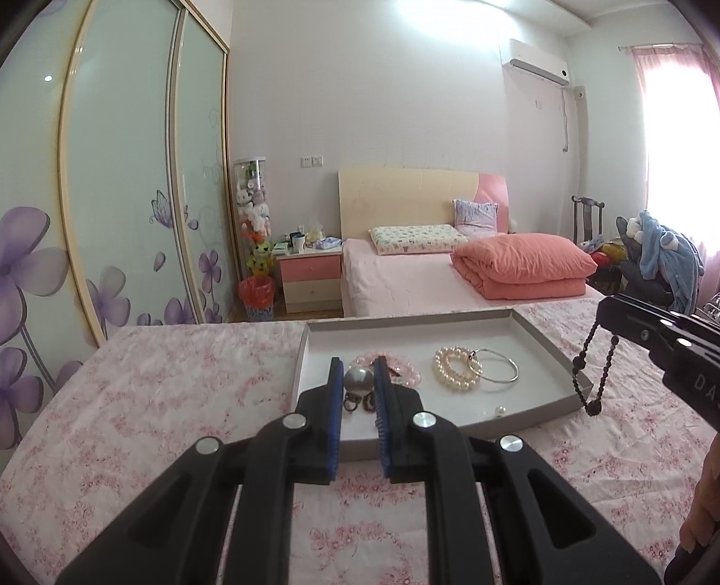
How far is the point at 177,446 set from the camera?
21.9 cm

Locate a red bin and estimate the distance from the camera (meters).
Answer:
(257,298), 1.927 meters

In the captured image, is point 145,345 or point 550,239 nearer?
point 145,345

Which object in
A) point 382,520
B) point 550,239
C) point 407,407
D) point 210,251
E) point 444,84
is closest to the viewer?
point 407,407

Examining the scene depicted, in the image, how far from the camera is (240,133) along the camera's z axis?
1.898m

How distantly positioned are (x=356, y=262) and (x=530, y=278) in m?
1.014

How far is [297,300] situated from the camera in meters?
2.093

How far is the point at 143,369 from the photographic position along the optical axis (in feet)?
1.092

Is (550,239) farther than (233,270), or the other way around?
(233,270)

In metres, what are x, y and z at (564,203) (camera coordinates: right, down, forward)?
(2.233, -0.985, 2.416)

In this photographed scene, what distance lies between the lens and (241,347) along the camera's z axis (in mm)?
402

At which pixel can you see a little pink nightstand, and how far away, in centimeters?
(309,280), 204.4 centimeters

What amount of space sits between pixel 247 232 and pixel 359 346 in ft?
6.261

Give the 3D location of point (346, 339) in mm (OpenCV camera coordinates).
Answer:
(-19, 66, 401)

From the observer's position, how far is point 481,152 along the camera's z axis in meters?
2.158

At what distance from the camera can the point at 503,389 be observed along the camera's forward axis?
295 mm

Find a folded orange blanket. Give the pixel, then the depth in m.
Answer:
(522, 266), 1.147 m

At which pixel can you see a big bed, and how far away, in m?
[406,282], 1.450 m

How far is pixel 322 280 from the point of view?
205.1 centimetres

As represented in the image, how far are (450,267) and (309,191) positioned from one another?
125.9 cm

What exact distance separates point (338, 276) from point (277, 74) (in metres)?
1.755
